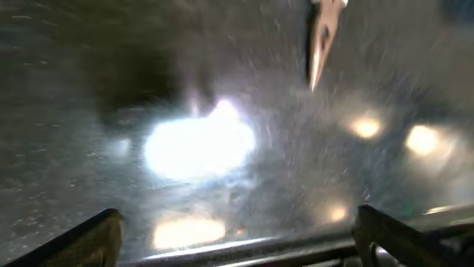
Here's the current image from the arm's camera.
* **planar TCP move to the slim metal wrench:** Right by 0.06m, up by 0.06m
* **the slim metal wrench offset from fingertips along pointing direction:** 0.14m
